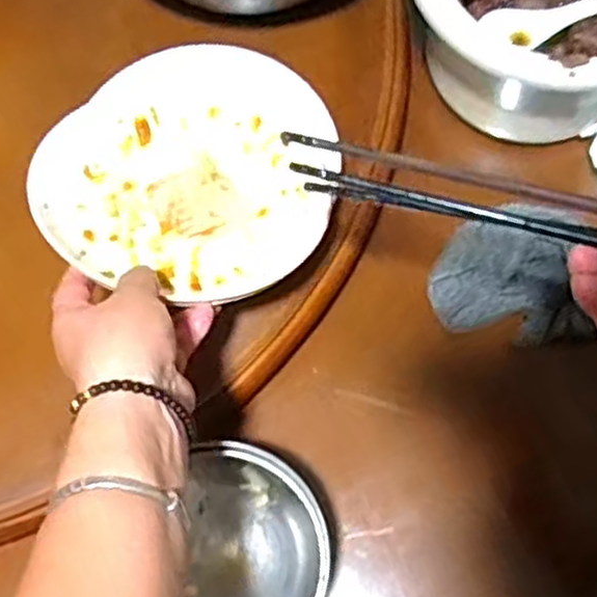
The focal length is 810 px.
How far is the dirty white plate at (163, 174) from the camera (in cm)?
51.4
